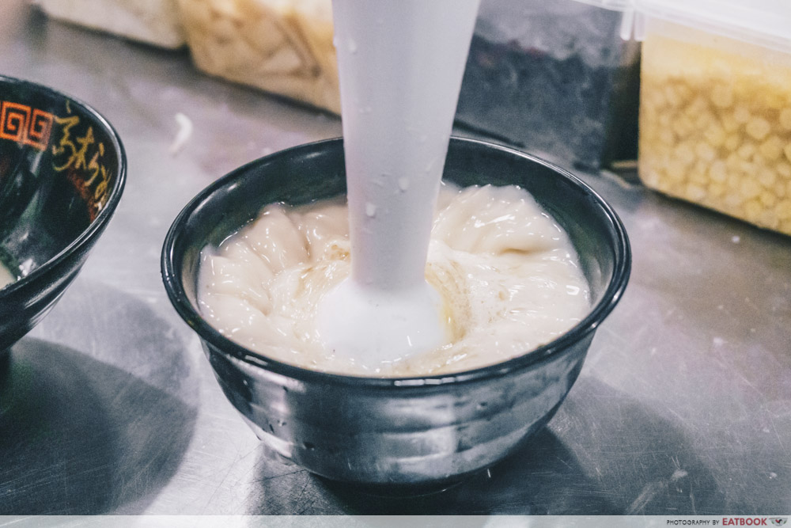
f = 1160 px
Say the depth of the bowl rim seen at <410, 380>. approximately 0.415 m
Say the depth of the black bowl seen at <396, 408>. approximately 0.426 m
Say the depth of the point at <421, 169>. approximately 0.448 m
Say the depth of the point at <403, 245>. approximately 0.466 m
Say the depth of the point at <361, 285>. approximately 0.484 m
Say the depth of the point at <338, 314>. approximately 0.483 m
